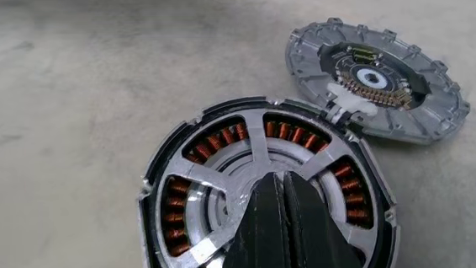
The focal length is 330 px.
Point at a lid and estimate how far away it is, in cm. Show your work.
Location: (338, 61)
Edge pixels: (293, 31), (457, 129)
Apparent span = √((457 − 293)² + (129 − 31)²) = 191 px
Physical span ≈ 8.4 cm
Distance = focal length × physical span ÷ apparent span = 330 × 8.4 ÷ 191 = 14.5 cm
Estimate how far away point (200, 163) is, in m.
0.109
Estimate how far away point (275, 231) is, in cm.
7.1
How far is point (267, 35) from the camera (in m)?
0.178
